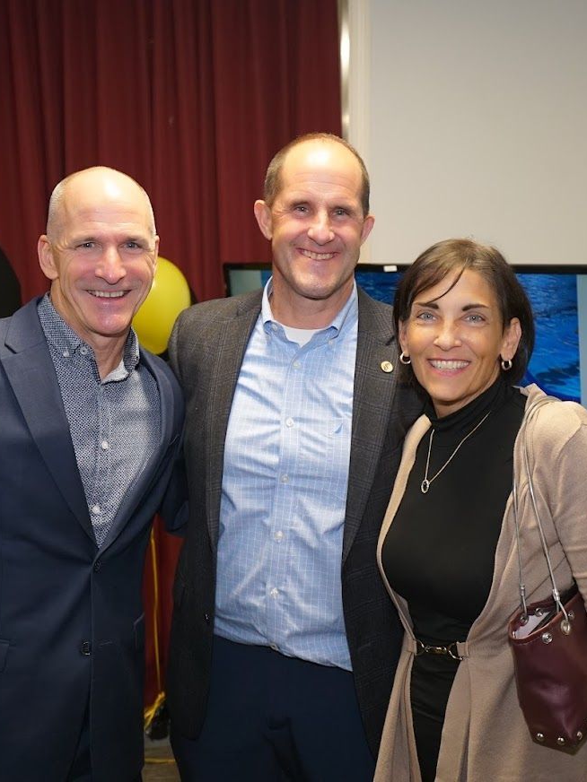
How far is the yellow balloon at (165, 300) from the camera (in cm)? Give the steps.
Opposite edges: (179, 269), (147, 350)
Physical span ≈ 26.9 cm
Span in pixels = √((179 − 147)² + (350 − 269)²) = 87 px
Focal length ≈ 840 px
Depth = focal length × physical span ÷ span in pixels = 840 × 26.9 ÷ 87 = 259.7 cm
